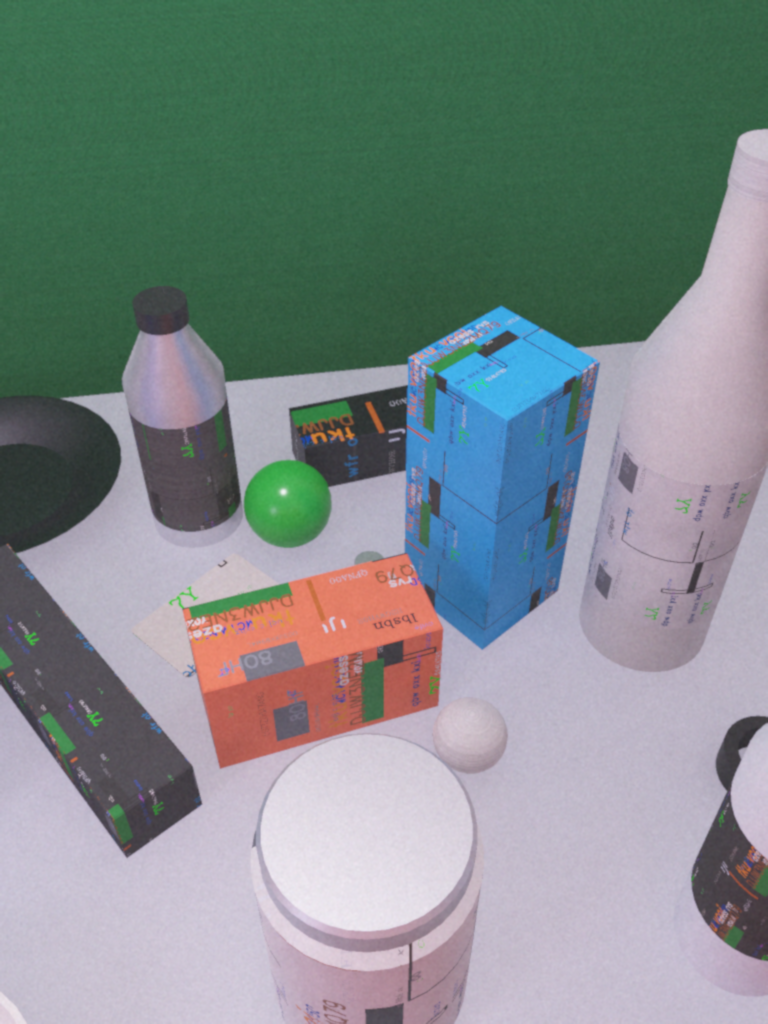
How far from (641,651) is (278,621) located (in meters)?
0.21

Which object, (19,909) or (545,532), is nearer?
(19,909)

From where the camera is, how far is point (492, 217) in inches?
33.69

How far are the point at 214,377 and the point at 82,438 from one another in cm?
17.7

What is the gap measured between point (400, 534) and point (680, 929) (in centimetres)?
29.6

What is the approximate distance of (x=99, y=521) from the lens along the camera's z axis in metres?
0.68

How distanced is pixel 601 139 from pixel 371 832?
0.65 metres

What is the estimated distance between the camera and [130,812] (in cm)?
48.7

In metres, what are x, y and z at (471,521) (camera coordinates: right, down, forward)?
(0.047, 0.005, 0.541)

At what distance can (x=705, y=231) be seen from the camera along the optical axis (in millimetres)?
899

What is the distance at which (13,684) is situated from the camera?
53.6 centimetres

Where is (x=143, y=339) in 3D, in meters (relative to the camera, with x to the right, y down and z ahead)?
(-0.136, -0.097, 0.570)

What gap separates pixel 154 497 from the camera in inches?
25.17

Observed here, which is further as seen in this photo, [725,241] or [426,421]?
[426,421]

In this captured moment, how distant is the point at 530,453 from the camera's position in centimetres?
50.9

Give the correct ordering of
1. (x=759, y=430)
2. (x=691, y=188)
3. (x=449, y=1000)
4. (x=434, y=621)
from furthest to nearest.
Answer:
(x=691, y=188), (x=434, y=621), (x=759, y=430), (x=449, y=1000)

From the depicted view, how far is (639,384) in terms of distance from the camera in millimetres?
478
